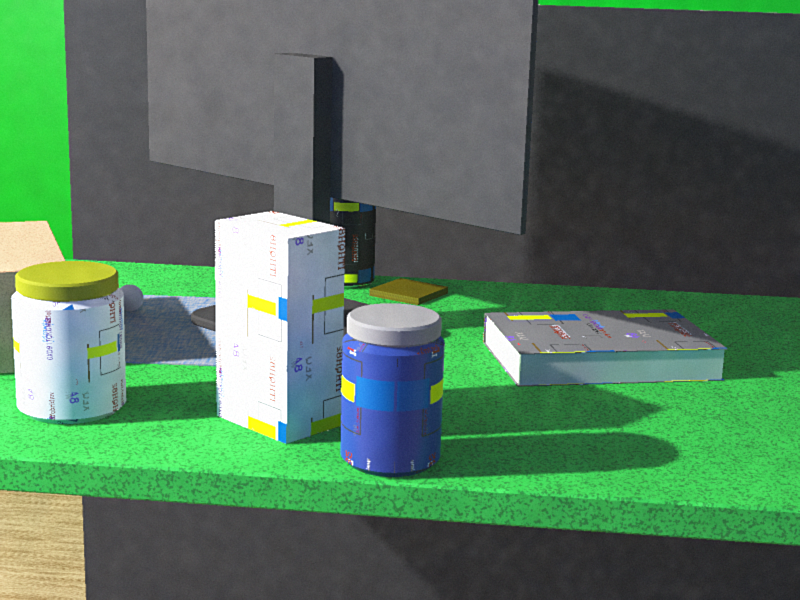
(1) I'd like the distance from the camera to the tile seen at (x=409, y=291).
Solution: It's 4.9 feet away.
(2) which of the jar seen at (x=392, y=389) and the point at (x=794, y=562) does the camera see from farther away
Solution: The point at (x=794, y=562) sits farther back.
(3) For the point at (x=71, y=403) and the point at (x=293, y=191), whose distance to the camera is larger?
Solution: the point at (x=293, y=191)
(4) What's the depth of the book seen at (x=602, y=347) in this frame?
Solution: Depth: 4.0 feet.
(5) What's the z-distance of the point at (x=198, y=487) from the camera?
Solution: It's roughly 3.2 feet from the lens.
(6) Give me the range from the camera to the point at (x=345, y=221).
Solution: That's 4.9 feet.
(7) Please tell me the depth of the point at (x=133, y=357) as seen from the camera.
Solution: The camera is 4.1 feet from the point at (x=133, y=357).
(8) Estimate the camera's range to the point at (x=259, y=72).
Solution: 4.4 feet from the camera.
